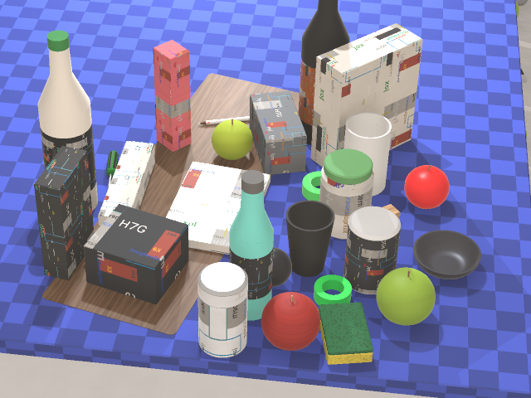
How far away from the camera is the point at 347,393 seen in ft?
9.519

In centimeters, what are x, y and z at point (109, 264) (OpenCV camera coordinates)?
(-22.0, 9.3, 175.8)

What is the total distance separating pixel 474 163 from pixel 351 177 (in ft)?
1.050

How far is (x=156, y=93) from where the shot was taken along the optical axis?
201.2 centimetres

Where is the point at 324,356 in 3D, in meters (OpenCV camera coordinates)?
(0.081, 0.215, 1.698)

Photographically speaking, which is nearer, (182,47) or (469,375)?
(469,375)

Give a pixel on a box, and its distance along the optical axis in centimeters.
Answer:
(137, 254), 174.5 centimeters

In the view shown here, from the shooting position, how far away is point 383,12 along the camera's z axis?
2419 mm

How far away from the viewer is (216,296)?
5.301ft

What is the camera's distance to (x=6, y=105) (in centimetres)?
214.4

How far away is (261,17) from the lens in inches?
94.24

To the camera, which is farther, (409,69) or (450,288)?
(409,69)

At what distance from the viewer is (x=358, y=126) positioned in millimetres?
1966

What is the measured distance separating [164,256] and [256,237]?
0.158m

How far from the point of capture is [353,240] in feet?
5.736

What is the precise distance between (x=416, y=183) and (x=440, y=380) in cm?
36.1

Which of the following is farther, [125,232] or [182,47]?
[182,47]

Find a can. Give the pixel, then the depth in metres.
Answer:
(371, 247), 1.735 metres

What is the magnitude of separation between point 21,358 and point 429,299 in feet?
4.942
